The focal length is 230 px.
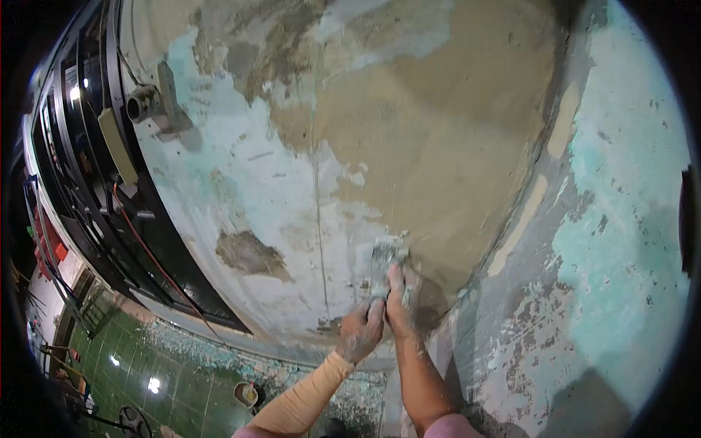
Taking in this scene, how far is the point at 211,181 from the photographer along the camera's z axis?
0.34 meters

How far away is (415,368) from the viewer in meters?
0.34

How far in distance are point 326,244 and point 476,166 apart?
290 millimetres

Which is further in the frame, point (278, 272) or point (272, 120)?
point (278, 272)

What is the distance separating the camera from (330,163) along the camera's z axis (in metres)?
0.30

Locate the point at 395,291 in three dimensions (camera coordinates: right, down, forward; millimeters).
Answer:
(75, 119, 370)

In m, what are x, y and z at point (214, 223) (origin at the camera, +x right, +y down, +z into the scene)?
(-0.290, 0.003, 0.410)

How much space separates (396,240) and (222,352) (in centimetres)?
166.1

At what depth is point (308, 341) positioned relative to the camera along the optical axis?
0.86 meters

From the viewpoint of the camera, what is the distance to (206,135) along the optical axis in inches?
10.90

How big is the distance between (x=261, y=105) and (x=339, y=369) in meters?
0.41

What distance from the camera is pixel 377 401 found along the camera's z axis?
1.12m

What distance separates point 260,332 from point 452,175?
96.5cm

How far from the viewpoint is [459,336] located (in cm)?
47.1

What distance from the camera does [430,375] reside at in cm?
33.0

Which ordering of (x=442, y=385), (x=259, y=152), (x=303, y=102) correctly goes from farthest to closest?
1. (x=442, y=385)
2. (x=259, y=152)
3. (x=303, y=102)

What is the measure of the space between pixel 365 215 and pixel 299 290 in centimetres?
30.6

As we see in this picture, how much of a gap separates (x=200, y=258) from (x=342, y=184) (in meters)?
0.47

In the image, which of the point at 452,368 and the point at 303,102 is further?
the point at 452,368

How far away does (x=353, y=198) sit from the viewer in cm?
34.0

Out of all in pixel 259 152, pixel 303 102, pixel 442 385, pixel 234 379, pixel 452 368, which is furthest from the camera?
pixel 234 379

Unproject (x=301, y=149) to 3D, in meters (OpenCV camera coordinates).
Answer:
(-0.068, -0.098, 0.289)

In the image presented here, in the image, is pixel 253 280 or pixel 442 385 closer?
pixel 442 385
